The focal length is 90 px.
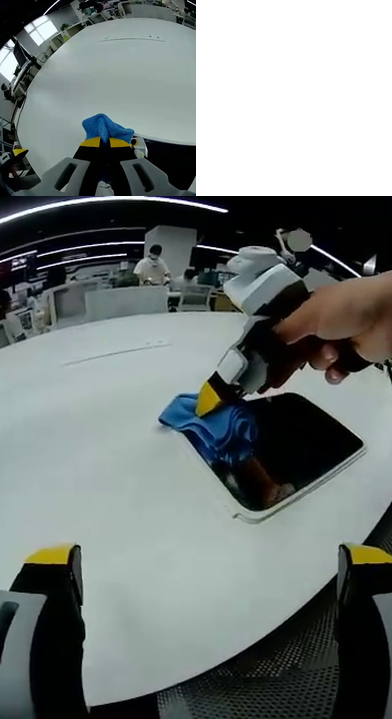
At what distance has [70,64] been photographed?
1.048 ft

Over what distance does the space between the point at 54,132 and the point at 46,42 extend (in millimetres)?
4890

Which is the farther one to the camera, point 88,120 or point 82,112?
point 82,112

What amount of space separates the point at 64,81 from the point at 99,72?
13.0 cm

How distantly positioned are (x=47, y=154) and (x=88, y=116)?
0.520 feet

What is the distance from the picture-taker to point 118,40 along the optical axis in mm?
296

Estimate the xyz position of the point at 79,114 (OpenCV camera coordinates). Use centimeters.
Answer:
(-4.2, 3.6, 18.4)

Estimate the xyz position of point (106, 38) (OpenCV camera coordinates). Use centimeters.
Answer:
(4.1, -29.6, 34.7)

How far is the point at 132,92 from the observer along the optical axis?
16.2 cm

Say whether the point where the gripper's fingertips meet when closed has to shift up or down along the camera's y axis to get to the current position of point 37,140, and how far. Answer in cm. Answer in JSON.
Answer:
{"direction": "down", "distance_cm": 7.3}

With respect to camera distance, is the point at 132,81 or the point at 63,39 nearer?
the point at 132,81

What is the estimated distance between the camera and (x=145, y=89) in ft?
0.51

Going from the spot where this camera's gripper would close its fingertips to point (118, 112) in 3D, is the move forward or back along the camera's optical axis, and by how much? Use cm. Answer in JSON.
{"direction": "forward", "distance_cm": 2.7}

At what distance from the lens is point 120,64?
0.21 m

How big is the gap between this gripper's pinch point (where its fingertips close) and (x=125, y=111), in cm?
5.4

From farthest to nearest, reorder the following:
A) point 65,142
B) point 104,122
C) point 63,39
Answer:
point 63,39 > point 65,142 > point 104,122

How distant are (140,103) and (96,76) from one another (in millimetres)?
133

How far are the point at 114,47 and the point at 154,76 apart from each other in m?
0.19

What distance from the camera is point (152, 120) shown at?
0.12 m

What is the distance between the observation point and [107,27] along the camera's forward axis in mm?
465

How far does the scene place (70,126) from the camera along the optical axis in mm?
176

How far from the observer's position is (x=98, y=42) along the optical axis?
35.3 cm

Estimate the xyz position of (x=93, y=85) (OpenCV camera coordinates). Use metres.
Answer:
(-0.011, -0.031, 0.211)

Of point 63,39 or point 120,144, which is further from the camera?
point 63,39

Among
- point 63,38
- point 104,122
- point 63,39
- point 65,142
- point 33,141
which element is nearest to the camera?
point 104,122

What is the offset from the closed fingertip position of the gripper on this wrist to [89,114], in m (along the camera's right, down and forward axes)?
(-0.033, -0.022, 0.048)

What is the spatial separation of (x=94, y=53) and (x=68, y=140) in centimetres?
29.7
